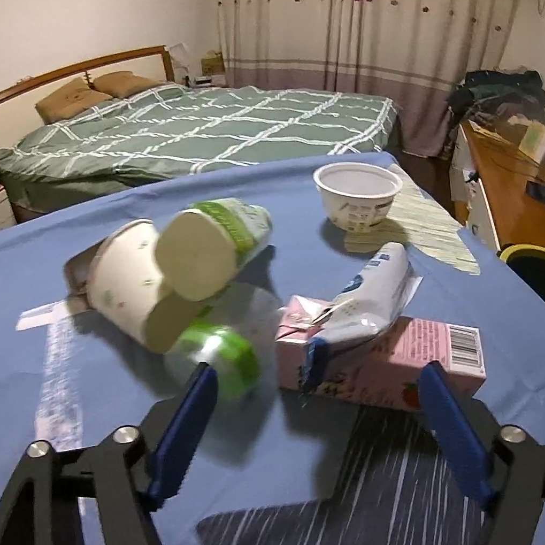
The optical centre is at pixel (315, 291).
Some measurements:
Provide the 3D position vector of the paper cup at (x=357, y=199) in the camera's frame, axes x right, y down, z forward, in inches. (1.6, -3.2, 11.9)
